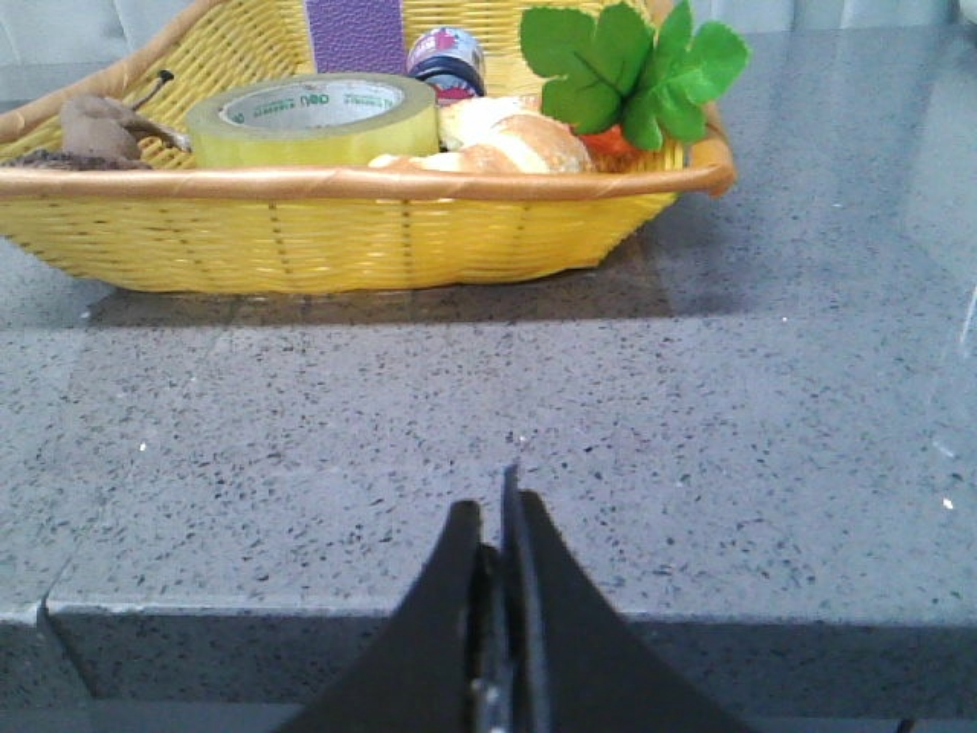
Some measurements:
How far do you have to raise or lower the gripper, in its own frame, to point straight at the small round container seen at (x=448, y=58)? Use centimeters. up 7 centimeters
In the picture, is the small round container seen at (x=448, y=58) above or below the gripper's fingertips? above
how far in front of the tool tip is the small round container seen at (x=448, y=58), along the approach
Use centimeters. about 35 centimeters
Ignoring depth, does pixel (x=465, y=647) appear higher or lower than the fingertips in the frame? lower
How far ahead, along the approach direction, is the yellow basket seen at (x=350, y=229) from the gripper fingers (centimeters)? about 17 centimeters
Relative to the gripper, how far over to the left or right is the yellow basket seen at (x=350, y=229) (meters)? left 0.05 meters
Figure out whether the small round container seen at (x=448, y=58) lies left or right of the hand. left
